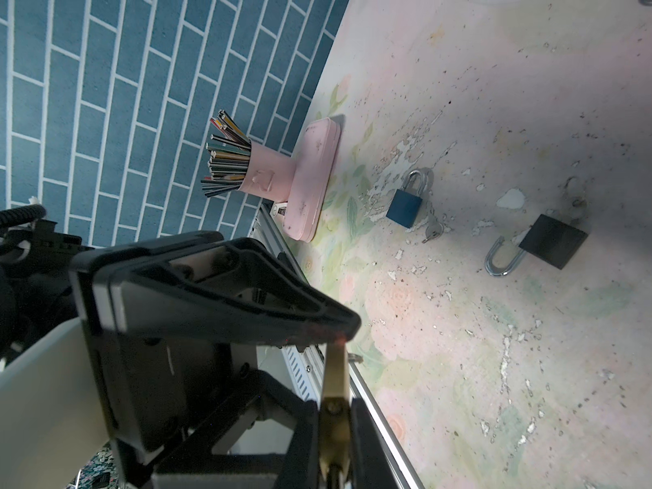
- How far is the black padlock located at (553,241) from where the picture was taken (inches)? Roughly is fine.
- Approximately 8 inches.
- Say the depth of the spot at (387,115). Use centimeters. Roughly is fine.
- Maybe 39 centimeters.
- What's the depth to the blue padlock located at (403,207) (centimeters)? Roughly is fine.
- I'd estimate 32 centimeters.
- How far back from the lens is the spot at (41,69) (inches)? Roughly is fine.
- Close to 18 inches.
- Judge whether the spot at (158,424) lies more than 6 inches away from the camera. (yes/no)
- no
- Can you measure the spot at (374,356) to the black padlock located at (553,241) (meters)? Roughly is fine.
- That's roughly 0.22 meters.
